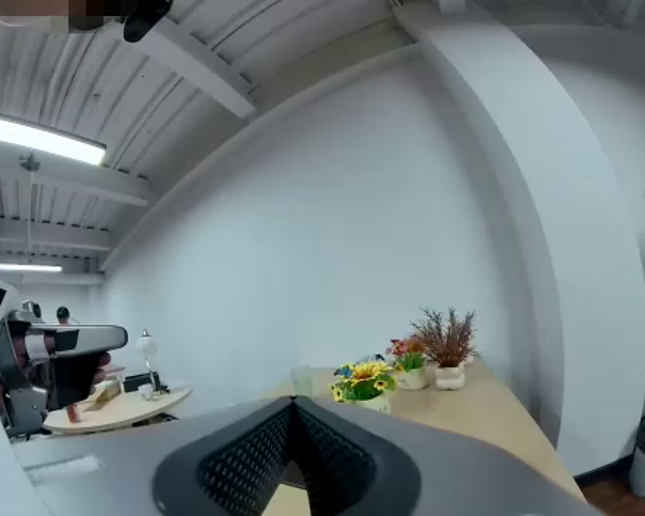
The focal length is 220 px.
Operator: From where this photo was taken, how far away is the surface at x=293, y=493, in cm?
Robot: 28 centimeters
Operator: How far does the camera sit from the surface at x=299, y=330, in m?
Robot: 1.33 meters
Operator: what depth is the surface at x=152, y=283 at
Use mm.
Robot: 2179 millimeters
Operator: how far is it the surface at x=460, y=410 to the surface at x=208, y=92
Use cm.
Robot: 218 centimeters
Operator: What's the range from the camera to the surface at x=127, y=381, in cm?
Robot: 97 centimeters
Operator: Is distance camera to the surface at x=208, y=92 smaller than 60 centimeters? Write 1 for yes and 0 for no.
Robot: 0
